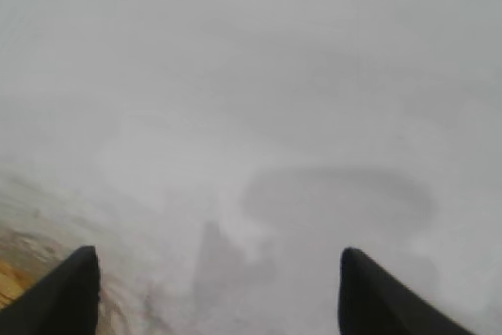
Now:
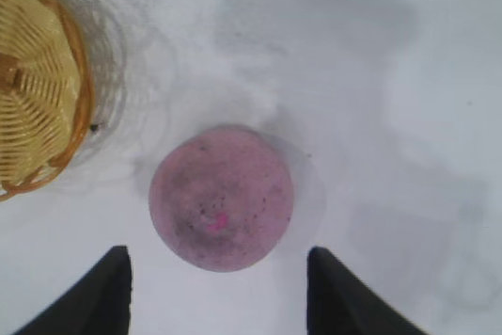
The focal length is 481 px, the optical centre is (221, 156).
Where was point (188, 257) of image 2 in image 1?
out of view
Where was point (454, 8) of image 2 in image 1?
[440, 288]
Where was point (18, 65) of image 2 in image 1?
out of view
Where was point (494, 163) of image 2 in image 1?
out of view
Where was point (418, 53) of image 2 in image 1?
hidden
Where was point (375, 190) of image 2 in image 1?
out of view
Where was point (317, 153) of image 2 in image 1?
out of view
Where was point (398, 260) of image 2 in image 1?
out of view
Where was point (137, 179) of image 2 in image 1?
out of view
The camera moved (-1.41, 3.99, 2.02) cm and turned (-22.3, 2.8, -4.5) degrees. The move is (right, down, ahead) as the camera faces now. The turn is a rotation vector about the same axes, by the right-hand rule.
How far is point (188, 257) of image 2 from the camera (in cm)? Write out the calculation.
Same point in image 1: out of view, so can't triangulate
Estimated depth ≈ 19.9 cm
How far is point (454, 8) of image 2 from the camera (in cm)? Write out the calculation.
Same point in image 1: (440, 288)
Lens distortion: small
Without the rotation = (440, 288) rotated by (22.3, -2.8, 4.5) degrees = (402, 112)
Parallax in y = 112 - 8 = 104 px
Pixels from centre = 112 - 156 = -44 px
Depth = (focal length * move down - pixels from centre * move ahead) / parallax = (481 * 3.99 - (-44) * 2.02) / 104 = (1919.19 - (-88.88)) / 104 = 2008.07 / 104 = 19.3 cm
